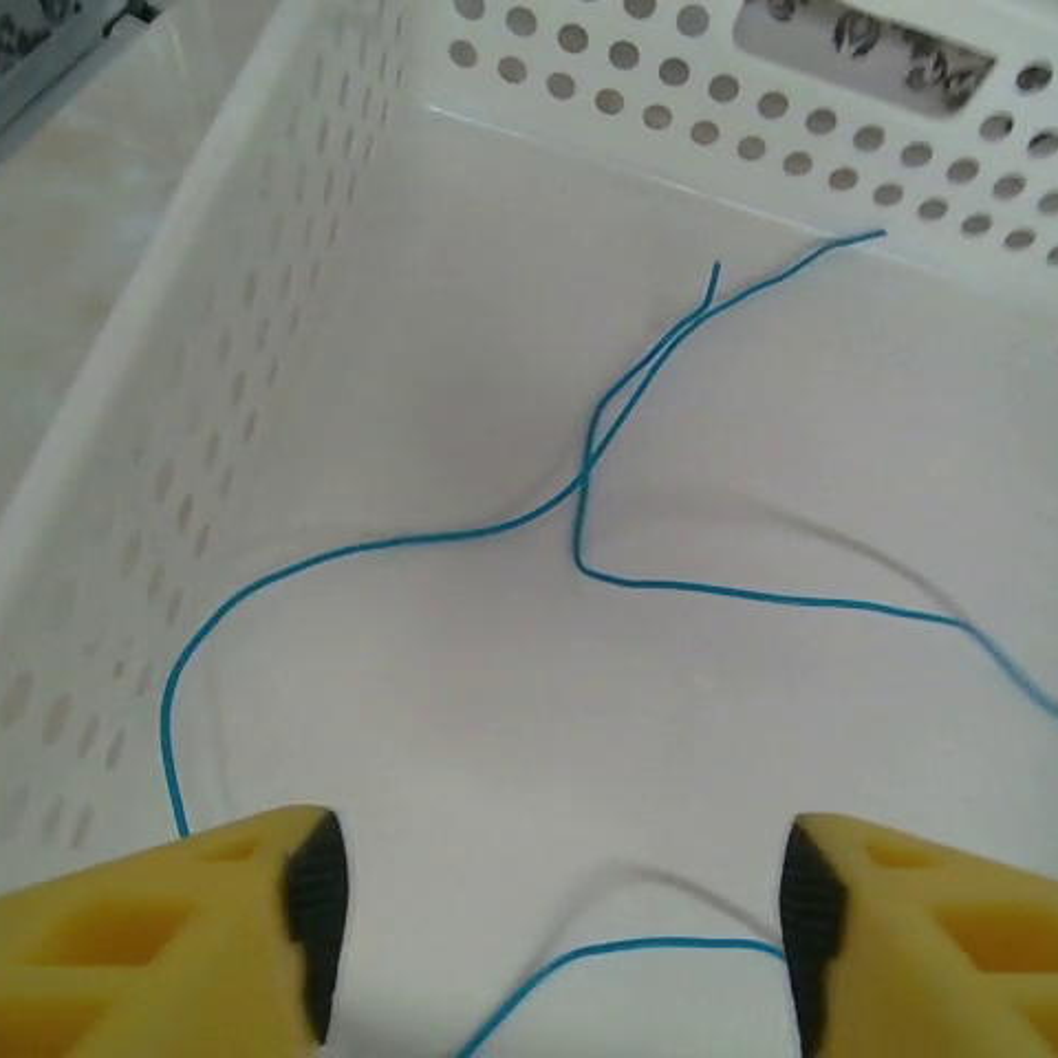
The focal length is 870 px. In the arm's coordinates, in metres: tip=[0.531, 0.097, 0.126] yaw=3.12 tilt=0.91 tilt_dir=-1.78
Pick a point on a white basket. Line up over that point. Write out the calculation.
White basket: at (450, 203)
Spot straight below the gripper: (447, 892)
Gap right in the picture ≈ -0.012 m
Gap up in the picture ≈ 0.186 m
Picture right, in the arm's axes = (cos(yaw), sin(yaw)) = (cos(3.12), sin(3.12)) = (-1.000, 0.022)
Picture up, in the arm's axes = (-sin(yaw), cos(yaw)) = (-0.022, -1.000)
Move = gap right · picture right + gap up · picture up = -0.012 · (-1.000, 0.022) + 0.186 · (-0.022, -1.000) = (0.008, -0.186) m
Target = tip + move = (0.531, 0.097) + (0.008, -0.186) = (0.539, -0.089) m
Length of the move = √(0.008² + (-0.186)²) = 0.186 m
Lined up already (within 0.02 m)? 0.186 ≥ 0.02, so no
